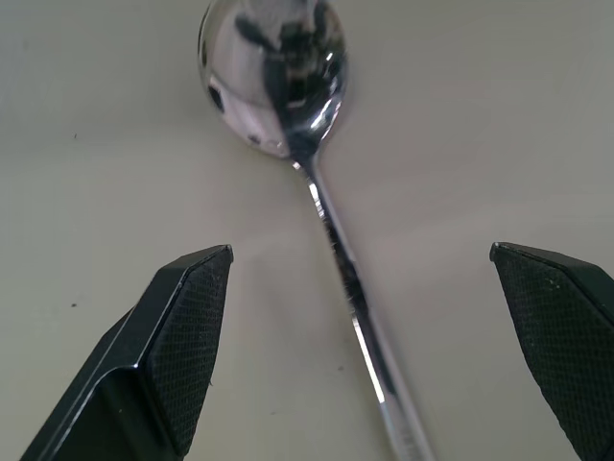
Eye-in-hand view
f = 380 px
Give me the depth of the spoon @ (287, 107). The depth is 115 millimeters.
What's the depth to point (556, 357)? Approximately 75 millimeters.
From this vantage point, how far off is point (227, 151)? About 122 millimeters from the camera.
